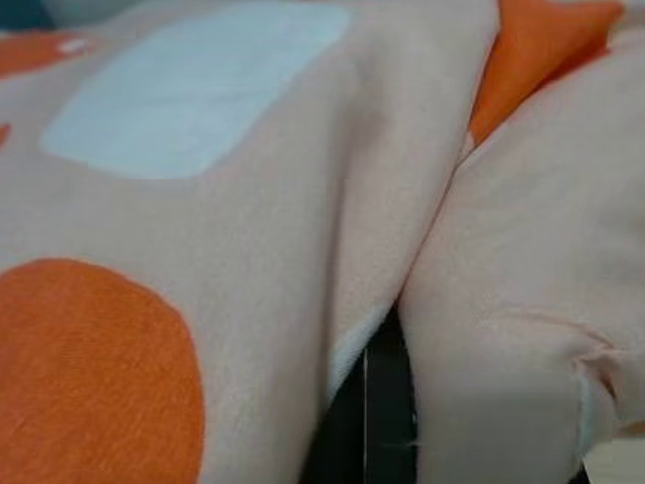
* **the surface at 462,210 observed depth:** 9 cm
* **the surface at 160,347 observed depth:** 7 cm
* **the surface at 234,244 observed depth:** 7 cm
